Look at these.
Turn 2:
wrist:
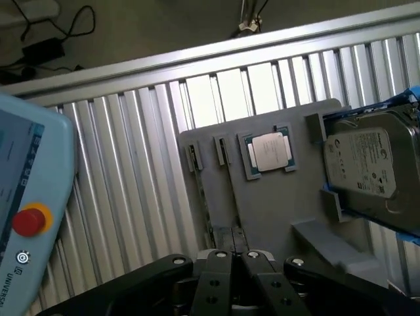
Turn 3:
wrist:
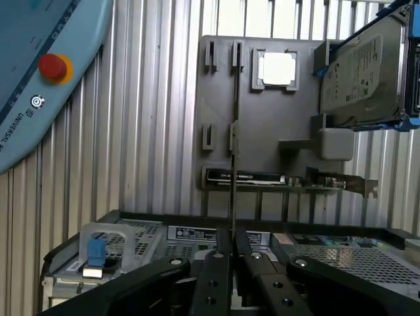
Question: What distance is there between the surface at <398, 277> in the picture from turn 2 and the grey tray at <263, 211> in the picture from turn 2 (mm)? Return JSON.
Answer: {"value_mm": 201}

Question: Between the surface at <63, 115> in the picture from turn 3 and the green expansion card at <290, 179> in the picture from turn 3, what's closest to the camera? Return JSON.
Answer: {"value": "green expansion card at <290, 179> in the picture from turn 3"}

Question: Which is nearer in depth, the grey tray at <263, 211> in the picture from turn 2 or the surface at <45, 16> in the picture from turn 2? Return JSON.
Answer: {"value": "grey tray at <263, 211> in the picture from turn 2"}

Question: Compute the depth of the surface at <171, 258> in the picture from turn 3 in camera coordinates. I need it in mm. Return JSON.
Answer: {"value_mm": 104}

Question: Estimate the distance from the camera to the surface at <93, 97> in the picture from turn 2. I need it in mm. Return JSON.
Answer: {"value_mm": 330}

